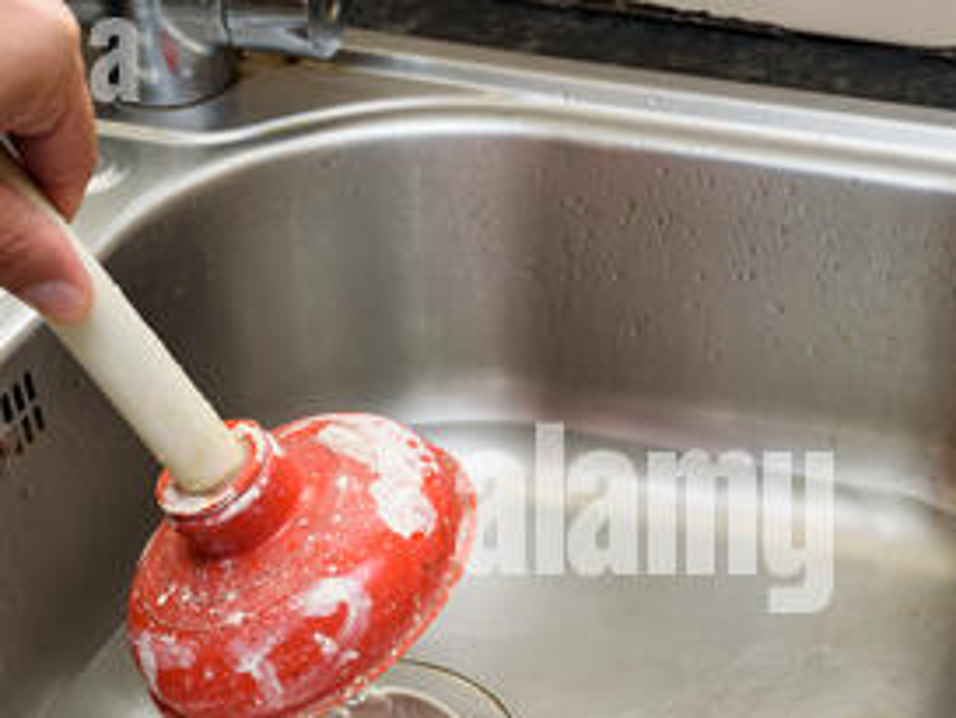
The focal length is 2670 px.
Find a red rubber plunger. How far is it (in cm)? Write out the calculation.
Position in the image: (295, 572)
Edges: (152, 695), (446, 453)
Apparent size = sqrt((446 - 152)**2 + (695 - 453)**2) = 381 px
Real size ~ 8.9 cm
Depth = focal length * real size / apparent size = 2670 * 8.9 / 381 = 62.4 cm
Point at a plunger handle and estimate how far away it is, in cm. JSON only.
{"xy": [134, 362], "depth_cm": 58.0}
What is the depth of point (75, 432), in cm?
70.3
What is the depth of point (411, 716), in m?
0.735
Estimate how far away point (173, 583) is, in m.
0.629
